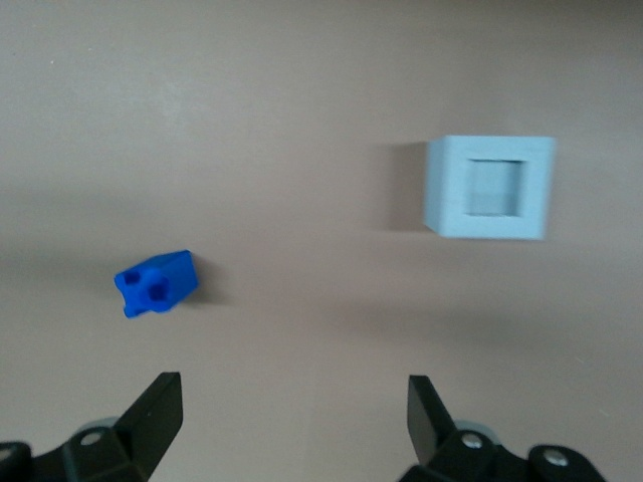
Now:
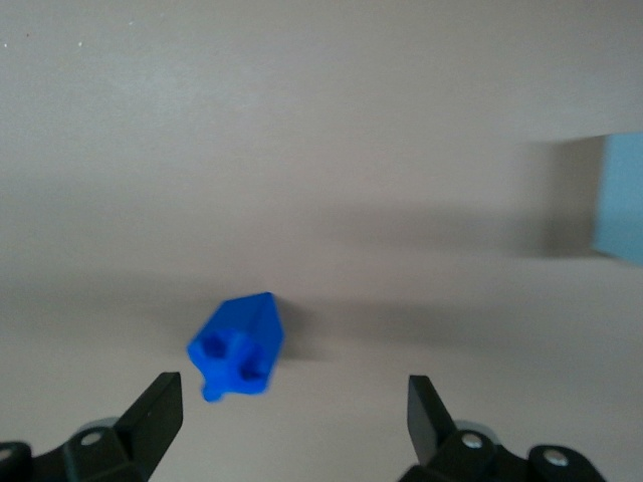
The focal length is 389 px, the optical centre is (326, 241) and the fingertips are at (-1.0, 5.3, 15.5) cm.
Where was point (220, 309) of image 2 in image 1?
[149, 259]
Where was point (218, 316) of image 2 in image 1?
[145, 262]
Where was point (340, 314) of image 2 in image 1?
[242, 270]
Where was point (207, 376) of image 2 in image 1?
[126, 297]
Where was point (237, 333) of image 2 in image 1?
[151, 268]
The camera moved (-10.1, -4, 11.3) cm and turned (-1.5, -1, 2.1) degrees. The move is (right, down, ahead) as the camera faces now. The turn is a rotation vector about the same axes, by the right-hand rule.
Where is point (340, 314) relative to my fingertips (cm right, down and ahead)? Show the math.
Match in image 1: (242, 270)
Lens distortion: small
With the camera's turn undone = (242, 270) rotated by (1.5, 1, -2.1) degrees = (250, 263)
Parallax in x = 250 - 340 = -90 px
Pixels from centre = 250 - 326 = -76 px
Depth = (focal length * move right - pixels from centre * move ahead) / parallax = (389 * (-10.1) - (-76) * 11.3) / (-90) = (-3928.9 - (-858.8)) / (-90) = -3070.1 / (-90) = 34.1 cm
Right of the camera = (x - centre x) * depth / focal length = (340 - 326) * 34.1 / 389 = 1.2 cm
Down from the camera = (y - centre y) * depth / focal length = (314 - 241) * 34.1 / 389 = 6.4 cm
From the fingertips = (right, down, depth) - fingertips = (1.2, 6.4, 34.1) - (-1.0, 5.3, 15.5) = (2.2, 1.1, 18.6) cm
If I closed now, would that point be between the fingertips? no
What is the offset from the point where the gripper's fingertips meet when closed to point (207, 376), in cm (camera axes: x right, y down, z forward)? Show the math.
Match in image 1: (126, 297)
Lens distortion: small
With the camera's turn undone = (126, 297) rotated by (1.5, 1, -2.1) degrees = (137, 293)
Parallax in y = 293 - 376 = -83 px
Pixels from centre = 293 - 241 = 52 px
Depth = (focal length * move down - pixels from centre * move ahead) / parallax = (389 * (-4) - 52 * 11.3) / (-83) = (-1556 - 587.6) / (-83) = -2143.6 / (-83) = 25.8 cm
Right of the camera = (x - centre x) * depth / focal length = (207 - 326) * 25.8 / 389 = -7.9 cm
Down from the camera = (y - centre y) * depth / focal length = (376 - 241) * 25.8 / 389 = 9.0 cm
From the fingertips = (right, down, depth) - fingertips = (-7.9, 9.0, 25.8) - (-1.0, 5.3, 15.5) = (-6.9, 3.7, 10.3) cm
If I closed now, would that point be between the fingertips? no
